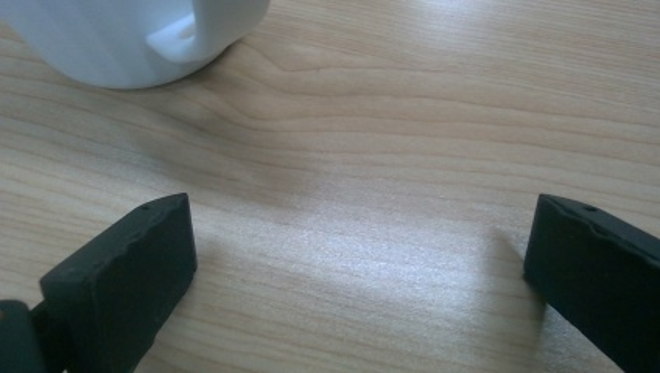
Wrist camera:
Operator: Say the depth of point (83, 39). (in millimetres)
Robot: about 100 mm
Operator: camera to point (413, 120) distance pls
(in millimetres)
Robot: about 121 mm
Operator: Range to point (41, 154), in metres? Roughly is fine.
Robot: about 0.11 m
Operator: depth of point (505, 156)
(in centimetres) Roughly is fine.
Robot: about 11 cm
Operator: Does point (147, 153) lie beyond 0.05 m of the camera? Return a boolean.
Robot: true
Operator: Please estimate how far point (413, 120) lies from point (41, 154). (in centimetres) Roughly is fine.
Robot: about 13 cm
